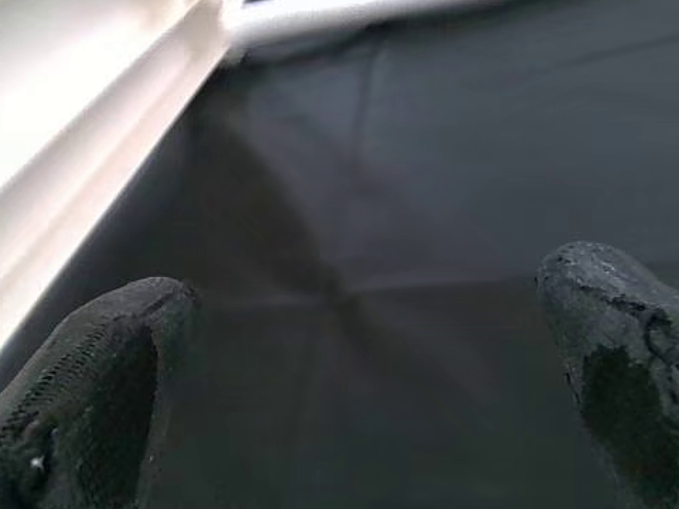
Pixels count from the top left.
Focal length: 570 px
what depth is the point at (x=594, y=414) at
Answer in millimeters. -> 84 mm
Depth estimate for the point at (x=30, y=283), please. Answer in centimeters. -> 29.1 cm
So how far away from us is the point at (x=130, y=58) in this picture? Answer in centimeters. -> 39.5 cm
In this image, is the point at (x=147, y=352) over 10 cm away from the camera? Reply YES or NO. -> NO
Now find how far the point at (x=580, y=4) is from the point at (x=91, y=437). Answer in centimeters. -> 44.4 cm
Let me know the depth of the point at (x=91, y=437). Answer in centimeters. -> 6.5 cm
